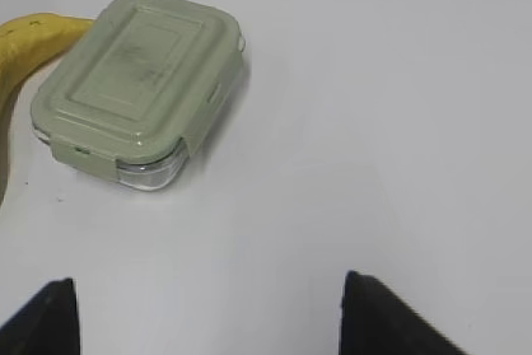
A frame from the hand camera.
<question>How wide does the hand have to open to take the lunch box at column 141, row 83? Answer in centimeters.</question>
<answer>10.6</answer>
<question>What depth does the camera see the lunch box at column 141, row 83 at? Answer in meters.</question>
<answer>0.397</answer>
